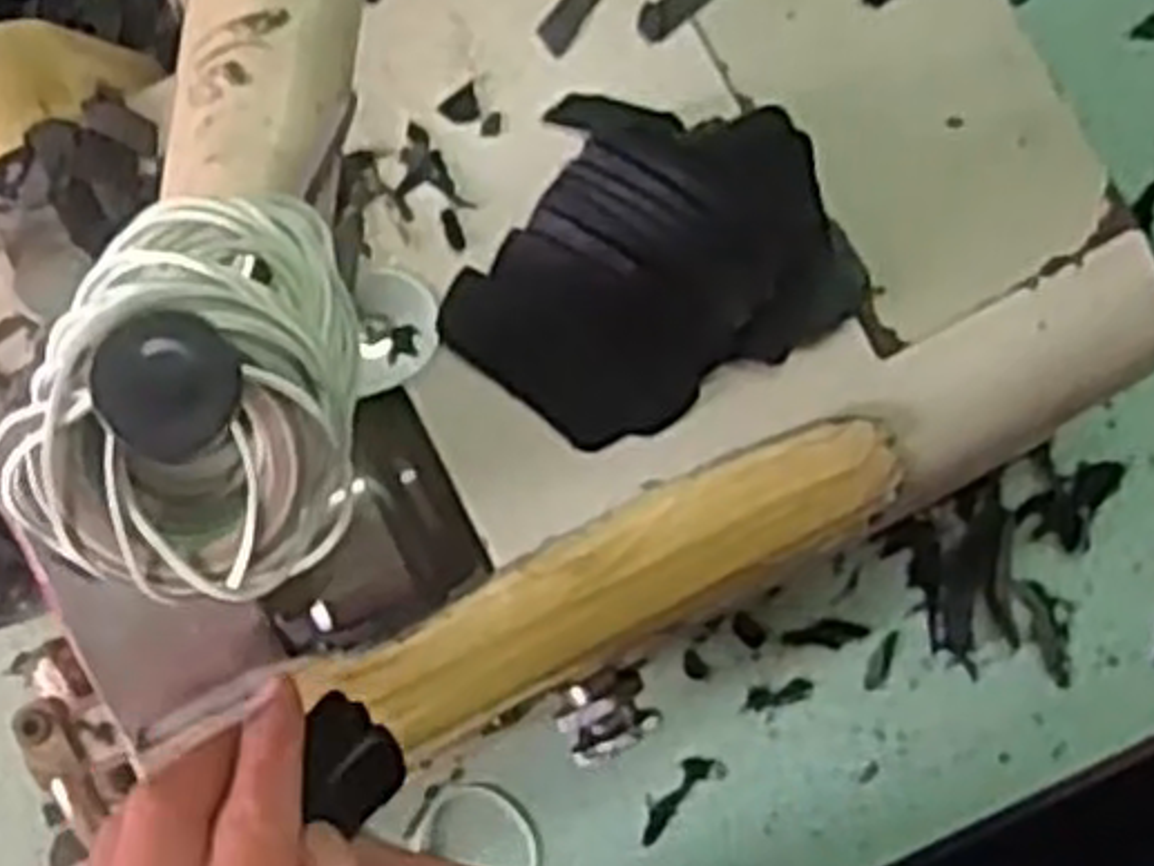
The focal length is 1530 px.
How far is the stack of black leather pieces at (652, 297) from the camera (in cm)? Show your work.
Edge pixels: (449, 289), (868, 287)
Physical span ~ 12.2 cm
Span in the image = sqrt((868 - 449)**2 + (289 - 287)**2) = 419 px
Distance from the camera = focal length * physical span / span in the image = 1530 * 12.2 / 419 = 44.5 cm
